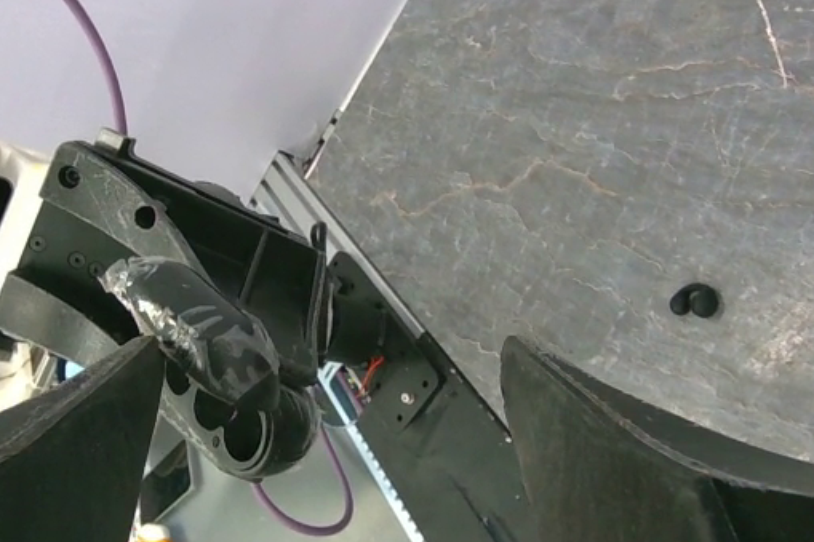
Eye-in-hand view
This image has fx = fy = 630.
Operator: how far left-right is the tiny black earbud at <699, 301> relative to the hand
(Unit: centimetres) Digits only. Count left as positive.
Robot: -22.4
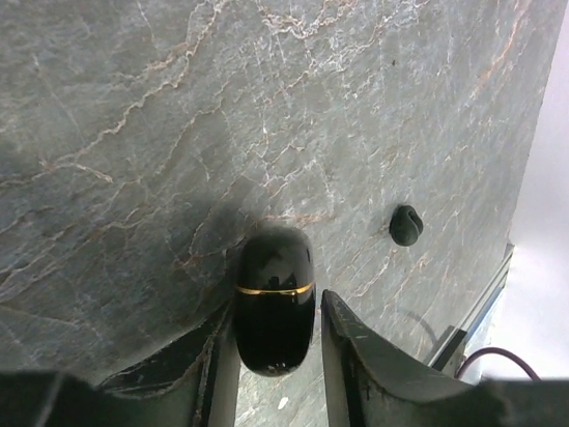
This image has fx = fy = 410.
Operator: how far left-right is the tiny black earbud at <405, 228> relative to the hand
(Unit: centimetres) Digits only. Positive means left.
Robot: -7.1
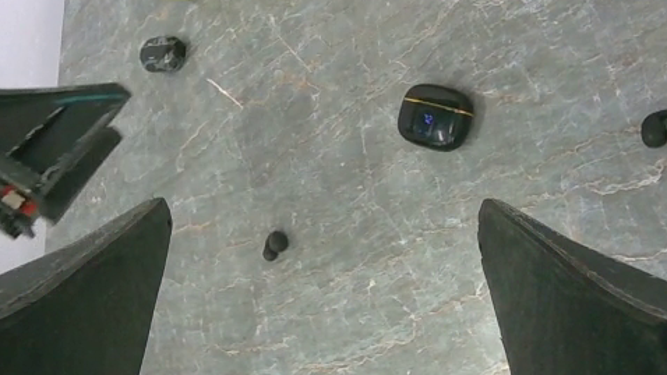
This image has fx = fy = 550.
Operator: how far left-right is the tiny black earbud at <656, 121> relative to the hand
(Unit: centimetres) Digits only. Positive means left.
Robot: -18.4
